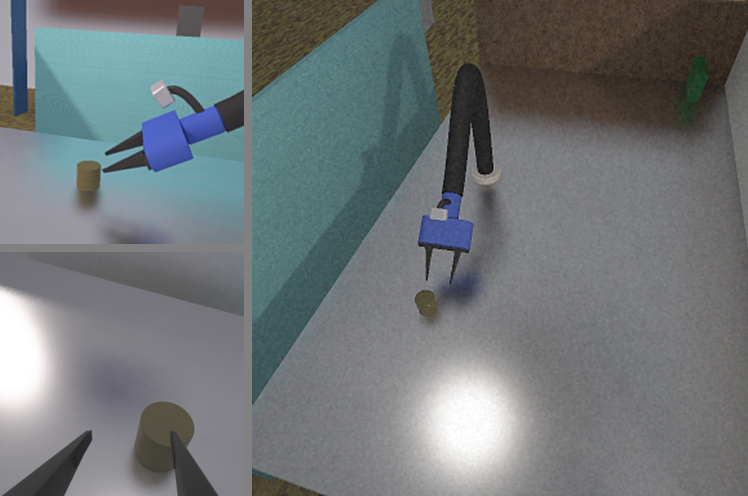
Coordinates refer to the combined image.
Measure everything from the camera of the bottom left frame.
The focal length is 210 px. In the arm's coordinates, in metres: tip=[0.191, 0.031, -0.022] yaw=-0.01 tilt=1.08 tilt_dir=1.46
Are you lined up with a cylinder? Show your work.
Cylinder: at (158, 434)
Spot straight below the gripper: (122, 477)
Offset right in the picture: about 0.022 m
Offset up in the picture: about 0.016 m
Picture right, in the arm's axes = (cos(yaw), sin(yaw)) = (cos(-0.01), sin(-0.01)) = (1.000, -0.010)
Picture up, in the arm's axes = (-sin(yaw), cos(yaw)) = (0.010, 1.000)
Move = offset right * picture right + offset up * picture up = 0.022 * (1.000, -0.010) + 0.016 * (0.010, 1.000) = (0.022, 0.016) m
New position = tip + move = (0.191, 0.031) + (0.022, 0.016) = (0.213, 0.047) m
Distance to move = sqrt(0.022^2 + 0.016^2) = 0.027 m
Lined up (within 0.02 m)? 0.027 >= 0.02, so no
